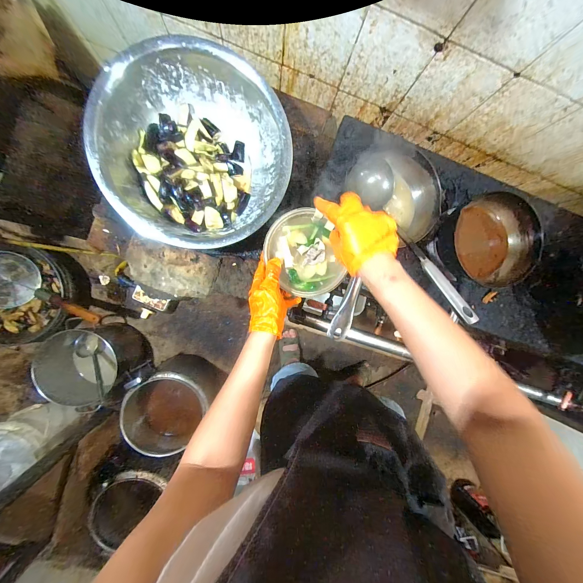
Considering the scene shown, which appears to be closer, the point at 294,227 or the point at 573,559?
the point at 573,559

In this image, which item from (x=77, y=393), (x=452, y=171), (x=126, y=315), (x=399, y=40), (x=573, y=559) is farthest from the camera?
(x=126, y=315)

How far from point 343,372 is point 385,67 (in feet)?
4.452

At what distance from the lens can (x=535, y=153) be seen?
2.153ft

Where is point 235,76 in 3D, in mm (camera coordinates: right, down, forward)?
(-117, -454, 538)

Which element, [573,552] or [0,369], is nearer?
[573,552]

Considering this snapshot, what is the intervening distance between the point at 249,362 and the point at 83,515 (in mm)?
1350

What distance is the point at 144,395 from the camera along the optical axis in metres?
1.195

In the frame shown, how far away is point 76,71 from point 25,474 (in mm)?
1460

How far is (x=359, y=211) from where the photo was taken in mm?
364

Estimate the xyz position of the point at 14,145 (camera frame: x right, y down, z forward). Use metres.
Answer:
(-1.105, -0.584, 1.019)

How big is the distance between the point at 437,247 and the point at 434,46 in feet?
1.283

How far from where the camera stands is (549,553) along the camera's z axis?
0.197 metres

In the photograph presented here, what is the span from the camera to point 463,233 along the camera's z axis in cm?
61.2

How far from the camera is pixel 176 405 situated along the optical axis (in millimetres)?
1290

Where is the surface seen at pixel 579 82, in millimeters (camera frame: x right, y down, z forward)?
(518, -376, 460)

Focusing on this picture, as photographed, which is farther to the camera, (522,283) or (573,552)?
(522,283)

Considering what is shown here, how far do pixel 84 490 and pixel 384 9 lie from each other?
6.008 feet

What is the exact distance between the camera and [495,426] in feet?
0.844

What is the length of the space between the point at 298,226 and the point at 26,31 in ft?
2.905

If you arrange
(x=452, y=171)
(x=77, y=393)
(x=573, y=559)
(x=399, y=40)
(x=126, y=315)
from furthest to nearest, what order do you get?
1. (x=126, y=315)
2. (x=77, y=393)
3. (x=452, y=171)
4. (x=399, y=40)
5. (x=573, y=559)

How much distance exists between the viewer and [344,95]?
666 millimetres

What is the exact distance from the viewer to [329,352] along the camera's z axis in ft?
4.963
